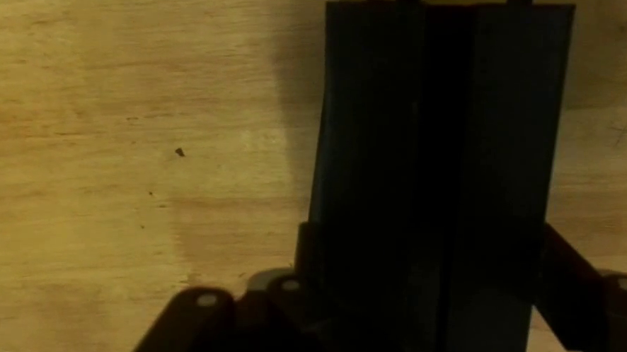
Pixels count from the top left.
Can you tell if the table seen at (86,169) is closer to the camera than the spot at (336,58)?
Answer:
Nope
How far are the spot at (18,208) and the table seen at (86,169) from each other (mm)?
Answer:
Around 45 millimeters
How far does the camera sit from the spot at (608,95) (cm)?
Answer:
Around 22.0 centimeters
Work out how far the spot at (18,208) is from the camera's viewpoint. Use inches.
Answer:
Around 10.5 inches
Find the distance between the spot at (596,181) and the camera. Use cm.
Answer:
Around 23.6 centimeters
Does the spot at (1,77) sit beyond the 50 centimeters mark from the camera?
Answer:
Nope
